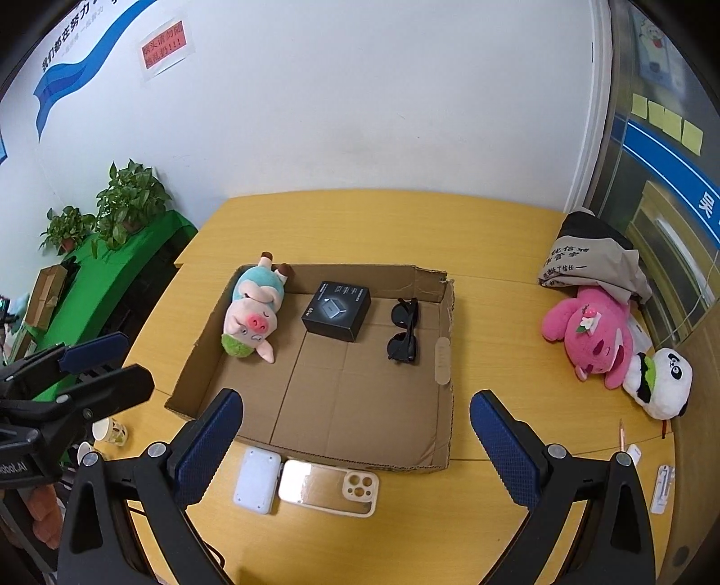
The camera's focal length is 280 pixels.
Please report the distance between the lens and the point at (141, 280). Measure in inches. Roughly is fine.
41 in
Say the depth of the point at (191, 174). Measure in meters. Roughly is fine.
0.90 m
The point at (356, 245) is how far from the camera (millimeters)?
695 mm
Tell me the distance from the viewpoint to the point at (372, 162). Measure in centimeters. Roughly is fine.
80 cm
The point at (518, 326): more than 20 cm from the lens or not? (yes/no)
yes
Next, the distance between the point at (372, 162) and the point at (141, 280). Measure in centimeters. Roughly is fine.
116 cm
